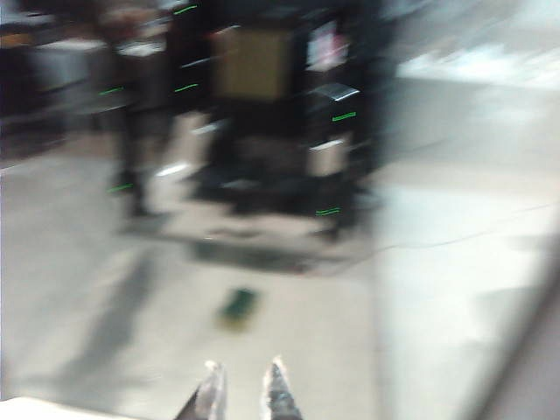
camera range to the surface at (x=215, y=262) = 1.111 metres.
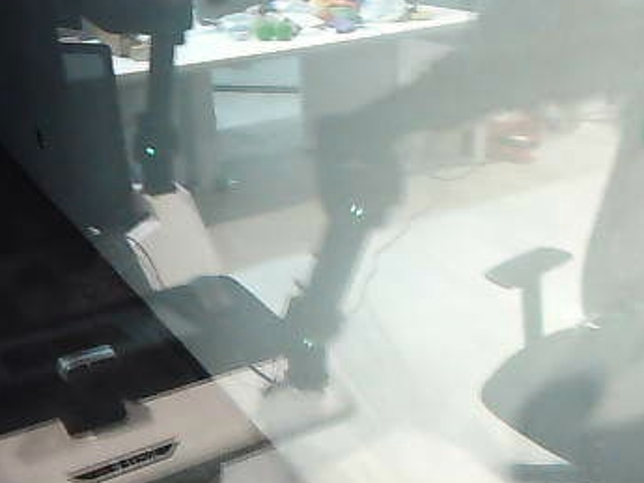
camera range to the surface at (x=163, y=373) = 1.271 metres.
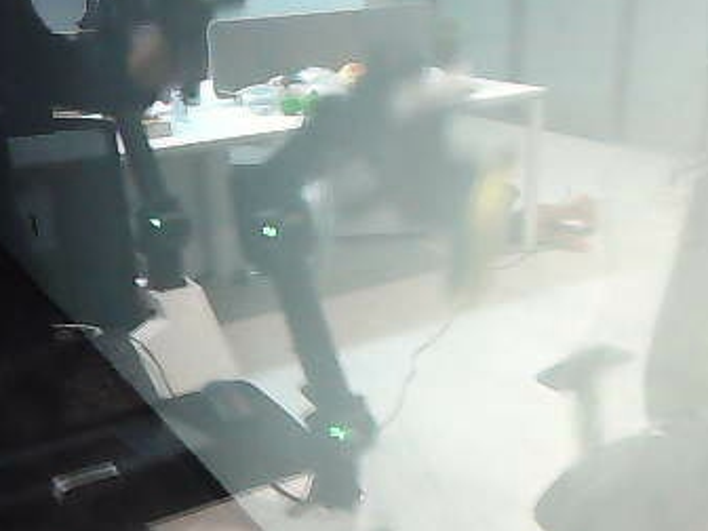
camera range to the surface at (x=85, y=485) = 1.086 metres.
